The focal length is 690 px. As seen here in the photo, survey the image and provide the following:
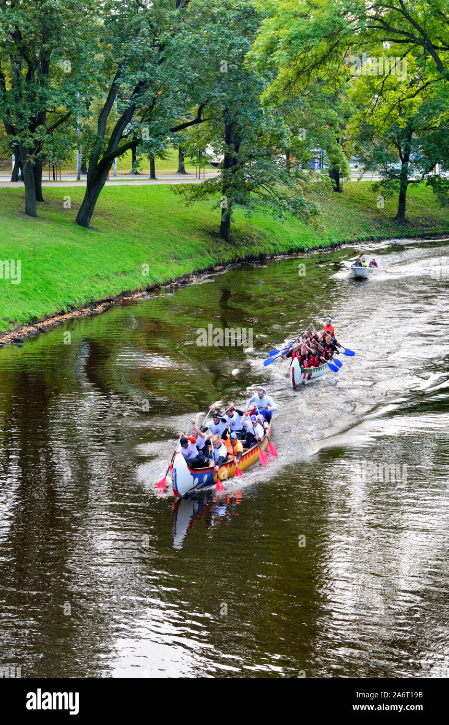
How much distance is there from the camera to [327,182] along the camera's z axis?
161 ft

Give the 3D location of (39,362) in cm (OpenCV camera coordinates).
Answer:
(-644, -1, 2417)

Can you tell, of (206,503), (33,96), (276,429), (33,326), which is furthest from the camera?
(33,96)

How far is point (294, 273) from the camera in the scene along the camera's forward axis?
4362 centimetres

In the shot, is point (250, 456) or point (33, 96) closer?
point (250, 456)

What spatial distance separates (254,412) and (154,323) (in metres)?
11.9

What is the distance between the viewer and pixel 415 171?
64062 millimetres

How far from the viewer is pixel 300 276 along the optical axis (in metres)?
42.4

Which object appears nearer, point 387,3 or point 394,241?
point 387,3

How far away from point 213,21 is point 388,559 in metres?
35.0

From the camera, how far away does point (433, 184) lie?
58844 mm

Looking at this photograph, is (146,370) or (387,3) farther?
(146,370)

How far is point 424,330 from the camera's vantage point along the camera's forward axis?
29.8 meters

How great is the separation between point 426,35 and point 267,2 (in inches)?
225

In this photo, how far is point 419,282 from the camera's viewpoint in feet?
135

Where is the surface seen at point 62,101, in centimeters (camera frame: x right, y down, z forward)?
(-777, -1252, 3328)

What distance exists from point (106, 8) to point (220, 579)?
105 ft

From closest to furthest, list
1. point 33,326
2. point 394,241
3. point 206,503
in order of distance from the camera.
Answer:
1. point 206,503
2. point 33,326
3. point 394,241

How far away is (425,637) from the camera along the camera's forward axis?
10461mm

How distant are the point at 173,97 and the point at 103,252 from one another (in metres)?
8.76

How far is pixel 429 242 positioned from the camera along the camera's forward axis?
191 ft

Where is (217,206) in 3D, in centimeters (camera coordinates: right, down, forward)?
(-44, -973, 4322)

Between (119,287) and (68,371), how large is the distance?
12156 mm
